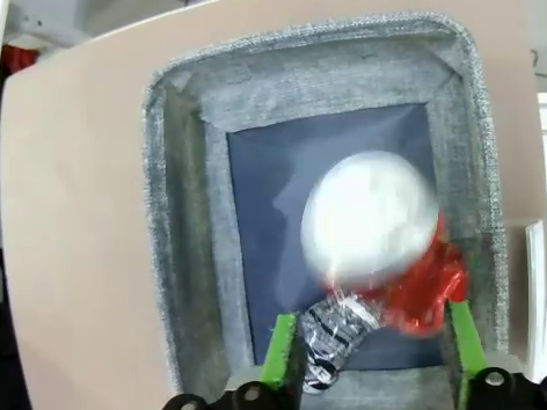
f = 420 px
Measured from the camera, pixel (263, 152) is 33 centimetres away.
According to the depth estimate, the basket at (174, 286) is 30 centimetres from the camera.
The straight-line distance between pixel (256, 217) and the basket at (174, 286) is 9 centimetres.
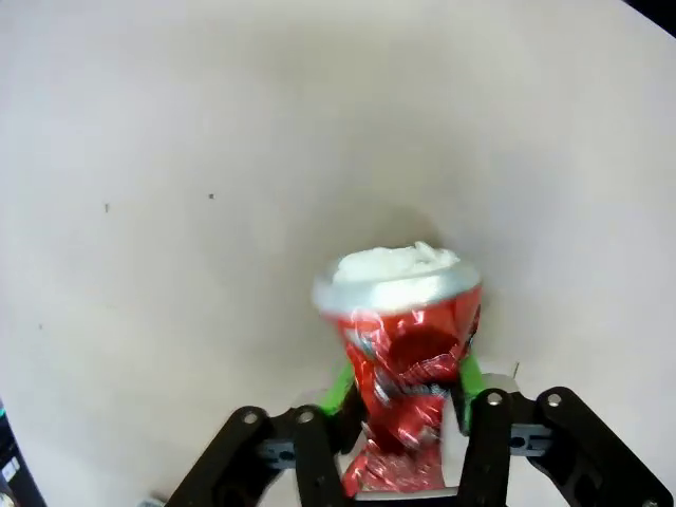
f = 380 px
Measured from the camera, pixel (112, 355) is 17 centimetres away.
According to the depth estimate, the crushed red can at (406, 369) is 11 centimetres from the camera.
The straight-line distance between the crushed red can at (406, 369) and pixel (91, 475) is 26 centimetres.
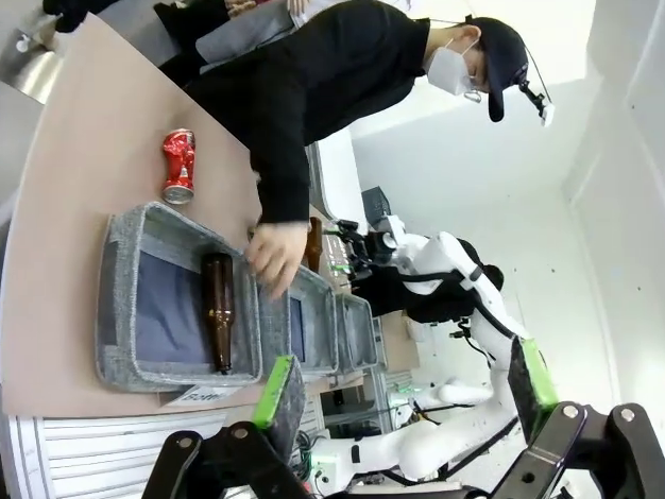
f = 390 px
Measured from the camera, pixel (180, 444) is 9 centimetres away.
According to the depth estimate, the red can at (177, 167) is 59 centimetres from the camera.
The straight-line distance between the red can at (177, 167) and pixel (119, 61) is 22 centimetres.
